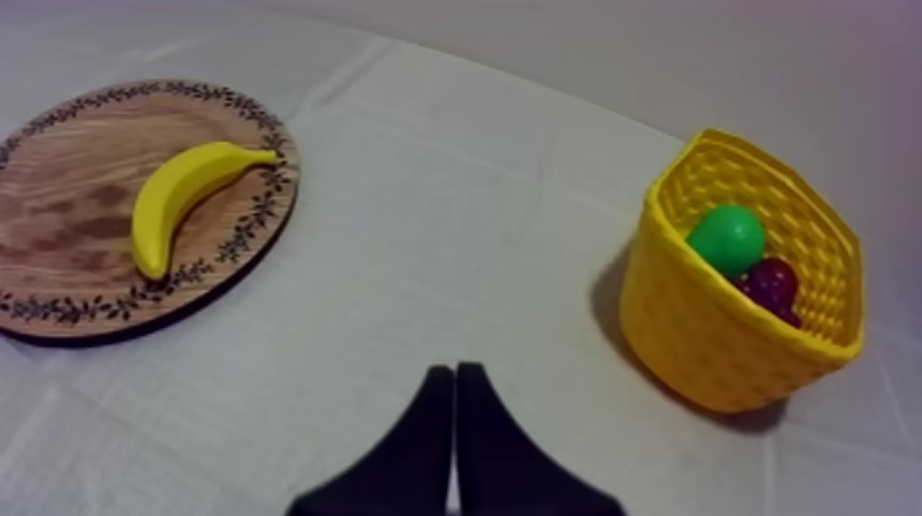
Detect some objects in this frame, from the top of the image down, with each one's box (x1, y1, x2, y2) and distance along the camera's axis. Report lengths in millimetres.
- round wooden board: [0, 80, 299, 340], 336 mm
- yellow woven basket: [620, 130, 864, 413], 296 mm
- yellow banana: [132, 141, 277, 280], 304 mm
- green ball: [687, 204, 766, 279], 406 mm
- red toy fruit: [746, 258, 799, 305], 401 mm

